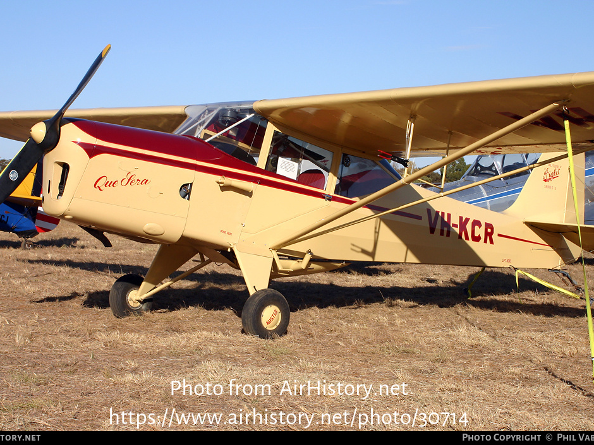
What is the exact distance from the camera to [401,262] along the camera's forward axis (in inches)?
280

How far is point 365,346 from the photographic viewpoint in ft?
17.0

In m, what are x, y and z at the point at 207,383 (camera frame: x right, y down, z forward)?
(-0.67, 1.21, 3.78)

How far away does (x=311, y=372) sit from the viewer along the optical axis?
417 centimetres

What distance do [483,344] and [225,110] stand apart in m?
3.81

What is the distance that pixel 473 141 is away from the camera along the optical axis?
653cm

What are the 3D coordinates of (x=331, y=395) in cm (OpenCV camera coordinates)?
(25, 125, 364)

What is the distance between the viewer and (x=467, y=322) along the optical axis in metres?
6.54

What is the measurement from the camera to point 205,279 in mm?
9270

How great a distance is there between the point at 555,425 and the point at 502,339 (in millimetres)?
2488

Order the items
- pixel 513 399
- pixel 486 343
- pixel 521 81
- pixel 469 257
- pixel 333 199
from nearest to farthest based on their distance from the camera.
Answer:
pixel 513 399, pixel 521 81, pixel 486 343, pixel 333 199, pixel 469 257

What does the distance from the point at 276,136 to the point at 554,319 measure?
173 inches

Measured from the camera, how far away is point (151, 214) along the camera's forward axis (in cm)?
498

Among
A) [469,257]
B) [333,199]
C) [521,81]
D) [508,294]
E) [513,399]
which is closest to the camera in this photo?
[513,399]

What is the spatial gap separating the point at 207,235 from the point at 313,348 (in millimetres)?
1601

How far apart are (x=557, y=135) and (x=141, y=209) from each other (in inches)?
189

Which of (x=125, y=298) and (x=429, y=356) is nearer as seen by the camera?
(x=429, y=356)

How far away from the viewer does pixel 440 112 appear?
5.49 meters

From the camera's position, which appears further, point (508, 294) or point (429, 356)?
point (508, 294)

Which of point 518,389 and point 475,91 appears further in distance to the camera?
point 475,91

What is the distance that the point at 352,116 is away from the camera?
18.8 feet

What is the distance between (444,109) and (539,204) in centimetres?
392

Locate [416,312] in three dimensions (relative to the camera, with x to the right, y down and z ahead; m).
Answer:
(1.69, 1.28, 7.20)
